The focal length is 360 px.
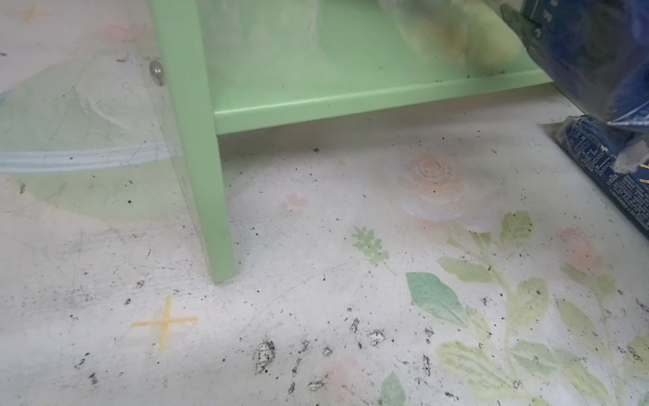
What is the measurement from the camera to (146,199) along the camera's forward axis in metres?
0.278

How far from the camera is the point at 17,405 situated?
194 millimetres

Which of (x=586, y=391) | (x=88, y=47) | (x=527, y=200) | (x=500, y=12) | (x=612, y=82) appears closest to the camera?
(x=612, y=82)

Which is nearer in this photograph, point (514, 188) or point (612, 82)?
point (612, 82)

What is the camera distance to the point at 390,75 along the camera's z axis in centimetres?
18.3

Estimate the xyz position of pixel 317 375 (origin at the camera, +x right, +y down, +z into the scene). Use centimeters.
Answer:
(-0.3, 9.6, 21.2)

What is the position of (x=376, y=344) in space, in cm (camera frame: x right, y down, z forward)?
(3.4, 8.6, 22.7)

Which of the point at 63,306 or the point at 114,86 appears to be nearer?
the point at 63,306

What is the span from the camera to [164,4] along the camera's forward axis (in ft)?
0.384

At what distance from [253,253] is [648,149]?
226 mm

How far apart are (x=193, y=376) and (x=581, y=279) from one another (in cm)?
30.0

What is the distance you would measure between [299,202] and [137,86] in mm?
174

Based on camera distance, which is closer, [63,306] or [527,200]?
[63,306]

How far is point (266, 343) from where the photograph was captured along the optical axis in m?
0.222

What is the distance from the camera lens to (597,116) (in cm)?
12.4

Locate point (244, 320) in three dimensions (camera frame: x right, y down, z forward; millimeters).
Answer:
(-47, 68, 230)

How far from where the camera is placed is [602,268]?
0.285m

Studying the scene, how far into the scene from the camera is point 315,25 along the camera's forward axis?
0.200m

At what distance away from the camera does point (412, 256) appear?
0.273 meters

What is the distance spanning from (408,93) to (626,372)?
0.252 metres

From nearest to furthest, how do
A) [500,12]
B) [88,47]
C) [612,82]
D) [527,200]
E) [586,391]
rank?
[612,82]
[500,12]
[586,391]
[527,200]
[88,47]

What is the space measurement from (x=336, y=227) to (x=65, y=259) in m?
0.167

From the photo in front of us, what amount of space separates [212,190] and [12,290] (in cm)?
14.2
